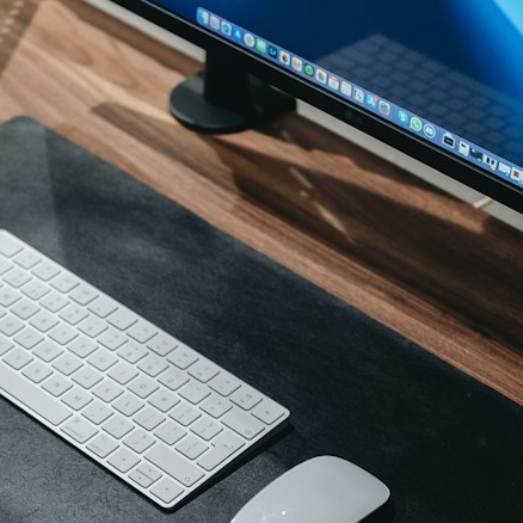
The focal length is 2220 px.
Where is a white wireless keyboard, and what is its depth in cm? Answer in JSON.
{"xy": [86, 367], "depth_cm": 151.7}
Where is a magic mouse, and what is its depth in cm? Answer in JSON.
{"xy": [301, 516], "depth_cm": 141.6}
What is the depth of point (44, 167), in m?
1.677
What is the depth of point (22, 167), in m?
1.677
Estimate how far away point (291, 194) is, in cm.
166.9
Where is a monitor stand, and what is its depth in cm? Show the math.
Position in the image: (227, 97)
Edge pixels: (168, 97), (291, 97)
Size in pixels = 291 - 168 = 123 px
True size ≈ 9.6 cm
Depth = focal length × true size / size in pixels = 2220 × 9.6 / 123 = 173.3 cm
